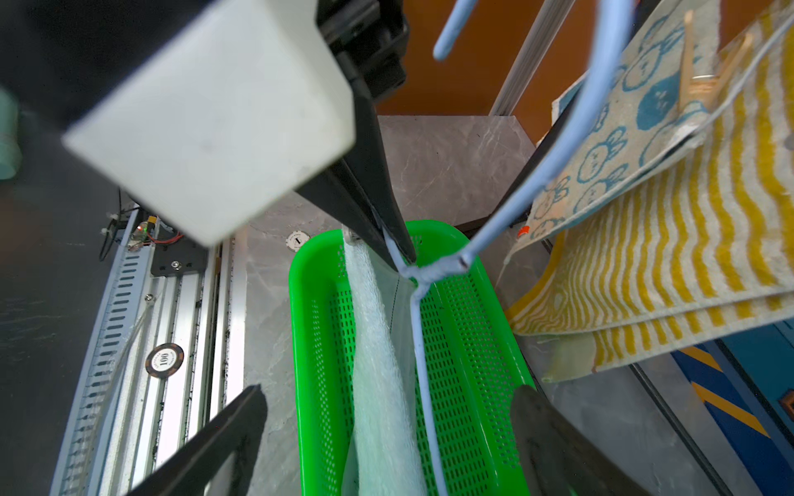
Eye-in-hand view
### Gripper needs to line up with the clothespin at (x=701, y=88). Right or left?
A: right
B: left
A

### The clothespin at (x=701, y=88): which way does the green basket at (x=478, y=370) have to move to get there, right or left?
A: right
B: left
A

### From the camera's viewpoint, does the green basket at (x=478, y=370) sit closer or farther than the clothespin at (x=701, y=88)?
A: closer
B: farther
B

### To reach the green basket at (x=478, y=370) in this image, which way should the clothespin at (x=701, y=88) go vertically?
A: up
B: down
B

